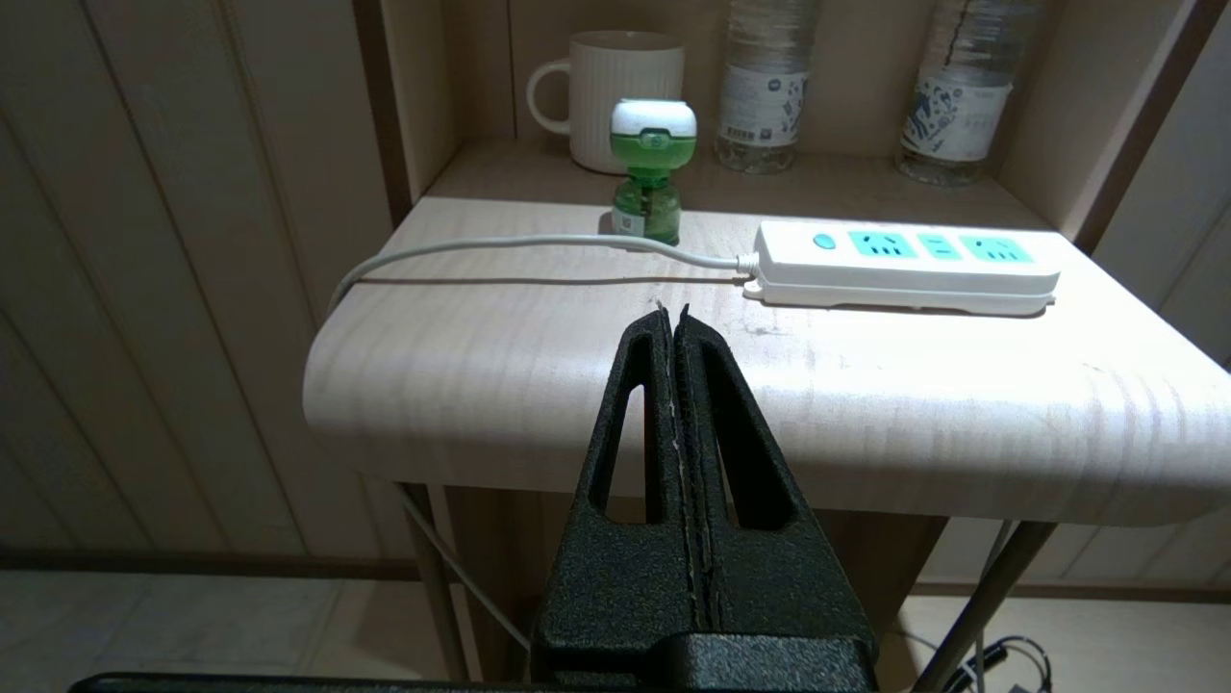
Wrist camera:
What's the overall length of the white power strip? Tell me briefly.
Around 15.1 centimeters, longest side.
